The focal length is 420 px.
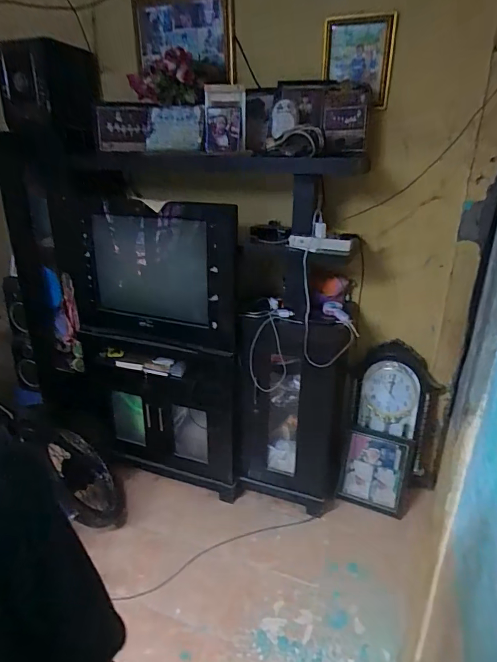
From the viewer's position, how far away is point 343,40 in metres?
1.333

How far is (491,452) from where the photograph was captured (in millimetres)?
671

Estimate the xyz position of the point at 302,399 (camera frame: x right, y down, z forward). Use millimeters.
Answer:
(256, 323, 2015)

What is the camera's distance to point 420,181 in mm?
1586

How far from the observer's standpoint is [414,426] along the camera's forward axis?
1.891 metres

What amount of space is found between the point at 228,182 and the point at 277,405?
94.1 cm

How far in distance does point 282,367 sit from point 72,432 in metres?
1.077

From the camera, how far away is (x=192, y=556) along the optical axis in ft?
5.602

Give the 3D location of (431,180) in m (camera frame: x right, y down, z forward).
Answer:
(0.686, -0.565, 1.590)

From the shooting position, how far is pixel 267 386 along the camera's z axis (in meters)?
1.723

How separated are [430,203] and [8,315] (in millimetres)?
1950

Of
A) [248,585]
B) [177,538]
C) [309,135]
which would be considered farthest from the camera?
[177,538]

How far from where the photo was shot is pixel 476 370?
0.805 m

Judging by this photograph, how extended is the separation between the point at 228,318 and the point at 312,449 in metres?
0.769

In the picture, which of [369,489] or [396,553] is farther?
[369,489]

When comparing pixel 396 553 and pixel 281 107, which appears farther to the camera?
pixel 396 553

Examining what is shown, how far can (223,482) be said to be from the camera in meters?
1.916

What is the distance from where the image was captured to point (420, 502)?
1887 mm

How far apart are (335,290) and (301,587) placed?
119.0 cm

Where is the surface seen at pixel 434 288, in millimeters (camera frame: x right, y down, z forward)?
(775, -177, 1772)

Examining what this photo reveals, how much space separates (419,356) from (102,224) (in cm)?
175.7

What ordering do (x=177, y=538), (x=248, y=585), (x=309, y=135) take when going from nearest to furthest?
(x=309, y=135) < (x=248, y=585) < (x=177, y=538)
